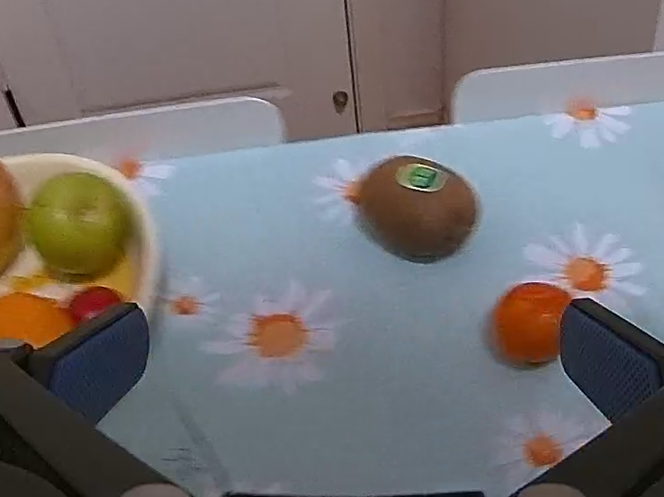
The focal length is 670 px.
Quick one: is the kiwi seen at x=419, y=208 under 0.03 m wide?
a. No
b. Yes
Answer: a.
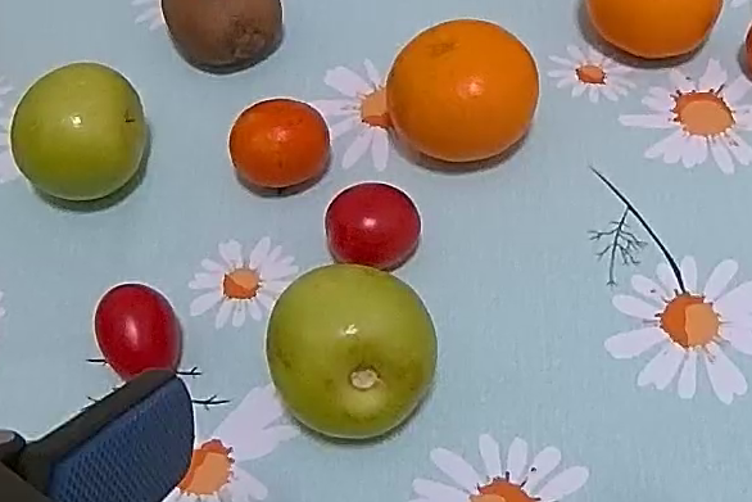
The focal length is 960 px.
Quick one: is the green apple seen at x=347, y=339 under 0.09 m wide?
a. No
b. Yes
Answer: b.
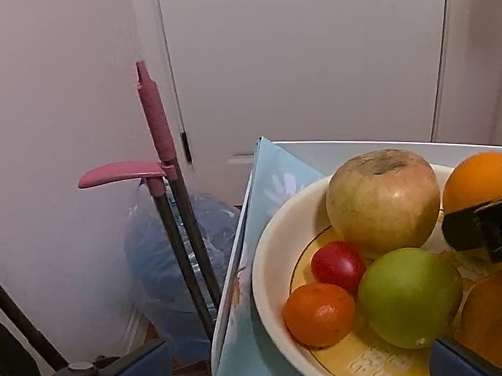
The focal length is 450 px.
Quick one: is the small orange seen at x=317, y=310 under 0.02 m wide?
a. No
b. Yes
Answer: a.
